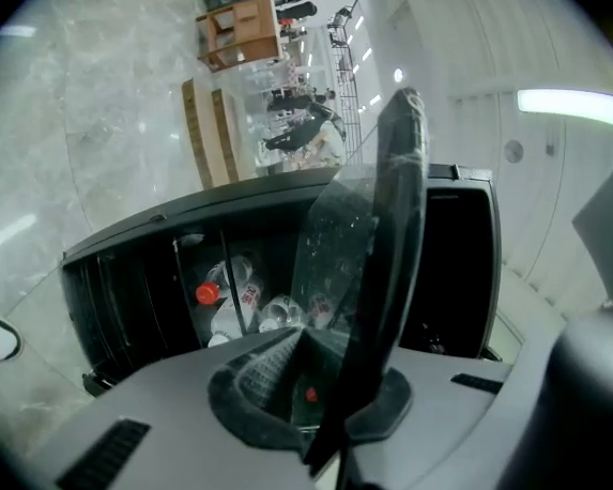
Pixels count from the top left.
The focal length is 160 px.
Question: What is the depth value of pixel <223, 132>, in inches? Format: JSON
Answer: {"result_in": 50.6}

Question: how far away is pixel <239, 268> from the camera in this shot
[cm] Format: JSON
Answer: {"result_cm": 30.6}

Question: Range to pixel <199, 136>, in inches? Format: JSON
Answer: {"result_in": 39.6}

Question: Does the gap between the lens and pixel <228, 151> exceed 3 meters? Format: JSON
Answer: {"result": false}

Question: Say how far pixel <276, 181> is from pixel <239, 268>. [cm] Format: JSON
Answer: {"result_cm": 20.3}

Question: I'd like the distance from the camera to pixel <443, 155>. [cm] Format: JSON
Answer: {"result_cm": 178.9}

